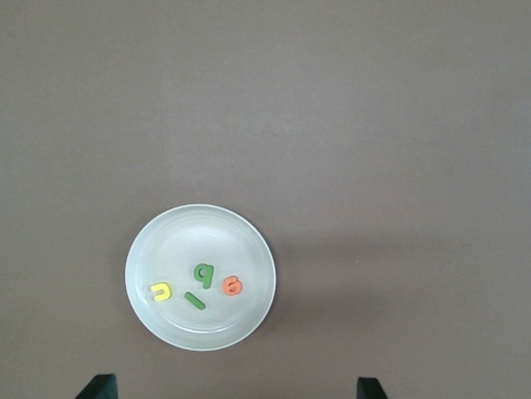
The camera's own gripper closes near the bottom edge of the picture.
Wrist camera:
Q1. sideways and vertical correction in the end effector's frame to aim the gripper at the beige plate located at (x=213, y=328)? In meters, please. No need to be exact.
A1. Go 0.06 m left and 0.11 m down.

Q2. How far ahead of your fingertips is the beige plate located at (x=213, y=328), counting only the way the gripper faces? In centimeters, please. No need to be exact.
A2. I'd say 39 cm.

